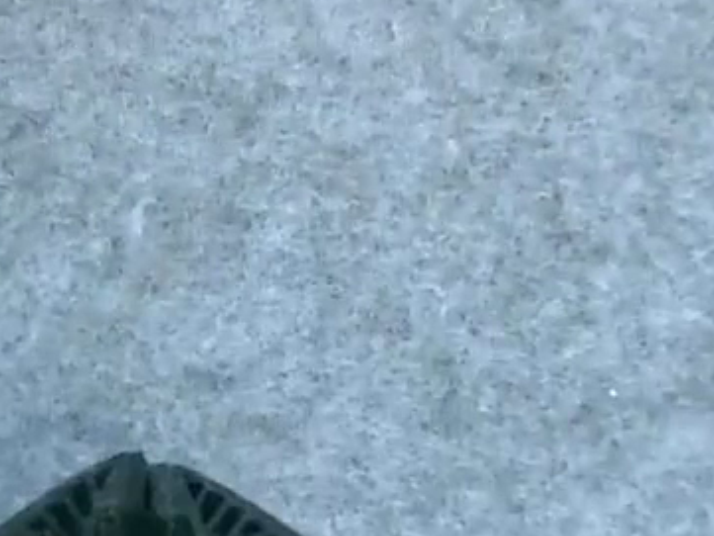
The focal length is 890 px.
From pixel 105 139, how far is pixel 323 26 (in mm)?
42

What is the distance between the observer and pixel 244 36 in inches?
6.06

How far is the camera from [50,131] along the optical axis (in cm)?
15.0

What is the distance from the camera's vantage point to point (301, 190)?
149mm

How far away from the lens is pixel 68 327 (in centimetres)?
14.3

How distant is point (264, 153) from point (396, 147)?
0.072 feet

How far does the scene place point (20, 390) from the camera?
0.141 meters

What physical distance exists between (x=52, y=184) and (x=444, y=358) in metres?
0.072

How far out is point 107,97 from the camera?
0.152 m

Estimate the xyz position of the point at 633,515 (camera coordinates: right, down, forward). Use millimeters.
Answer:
(41, 37, 138)

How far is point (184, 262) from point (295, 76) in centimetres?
3.7

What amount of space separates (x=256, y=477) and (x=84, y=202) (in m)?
0.054

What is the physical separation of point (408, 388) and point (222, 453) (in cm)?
3.1

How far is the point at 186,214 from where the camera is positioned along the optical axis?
0.484 feet

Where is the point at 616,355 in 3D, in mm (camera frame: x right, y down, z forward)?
(40, 14, 143)

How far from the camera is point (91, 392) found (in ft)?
0.462

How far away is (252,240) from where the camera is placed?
147 millimetres

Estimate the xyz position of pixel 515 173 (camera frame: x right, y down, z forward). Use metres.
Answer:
(0.025, -0.015, 0.149)
